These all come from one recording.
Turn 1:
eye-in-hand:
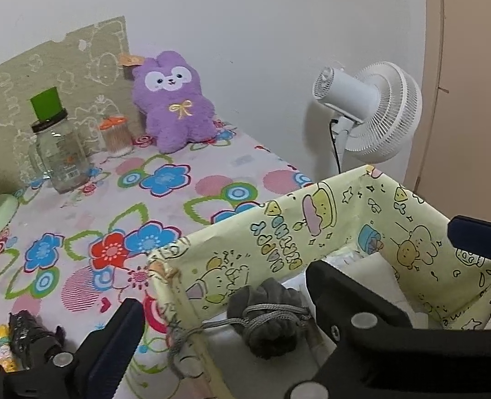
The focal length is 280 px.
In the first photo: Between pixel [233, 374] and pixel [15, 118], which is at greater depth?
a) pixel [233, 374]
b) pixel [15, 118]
b)
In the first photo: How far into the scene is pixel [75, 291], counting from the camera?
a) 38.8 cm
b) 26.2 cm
b)
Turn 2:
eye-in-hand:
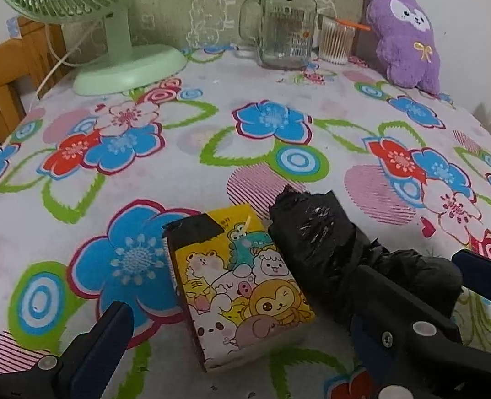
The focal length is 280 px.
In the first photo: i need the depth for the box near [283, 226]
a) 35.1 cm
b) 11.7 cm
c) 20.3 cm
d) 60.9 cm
c)
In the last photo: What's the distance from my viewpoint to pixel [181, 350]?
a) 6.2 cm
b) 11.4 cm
b)
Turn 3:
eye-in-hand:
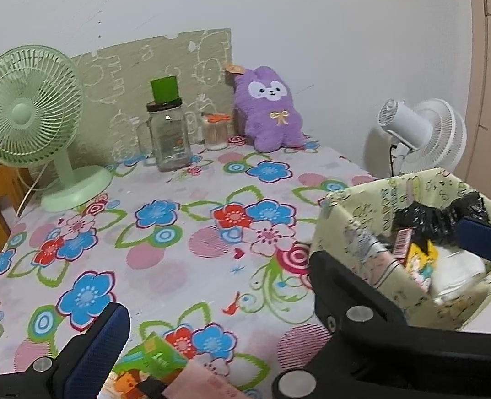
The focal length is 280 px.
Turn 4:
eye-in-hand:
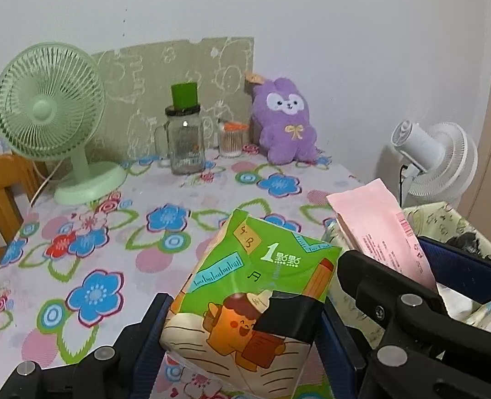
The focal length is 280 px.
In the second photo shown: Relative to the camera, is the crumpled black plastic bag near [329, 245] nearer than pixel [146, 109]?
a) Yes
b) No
a)
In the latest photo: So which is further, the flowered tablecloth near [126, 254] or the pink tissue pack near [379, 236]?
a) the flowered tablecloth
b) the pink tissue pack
a)
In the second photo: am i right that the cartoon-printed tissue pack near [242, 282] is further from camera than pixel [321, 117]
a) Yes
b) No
b)
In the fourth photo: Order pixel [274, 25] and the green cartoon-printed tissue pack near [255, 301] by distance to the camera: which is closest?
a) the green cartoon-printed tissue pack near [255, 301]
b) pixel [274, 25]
a)
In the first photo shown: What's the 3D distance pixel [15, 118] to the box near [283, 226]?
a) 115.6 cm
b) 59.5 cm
b)
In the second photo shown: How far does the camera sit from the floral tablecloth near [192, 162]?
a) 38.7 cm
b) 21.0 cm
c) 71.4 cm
b)
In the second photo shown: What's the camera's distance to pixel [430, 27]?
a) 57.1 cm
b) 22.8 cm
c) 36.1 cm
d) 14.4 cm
c)
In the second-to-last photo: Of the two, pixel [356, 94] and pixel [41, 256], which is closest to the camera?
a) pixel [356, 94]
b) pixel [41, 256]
b)
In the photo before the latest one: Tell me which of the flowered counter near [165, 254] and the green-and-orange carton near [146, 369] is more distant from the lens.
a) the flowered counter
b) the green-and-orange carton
a)
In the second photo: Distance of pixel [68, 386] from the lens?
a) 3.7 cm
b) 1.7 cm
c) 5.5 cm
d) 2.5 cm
c)
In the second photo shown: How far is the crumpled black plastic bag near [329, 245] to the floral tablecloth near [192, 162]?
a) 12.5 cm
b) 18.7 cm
a)
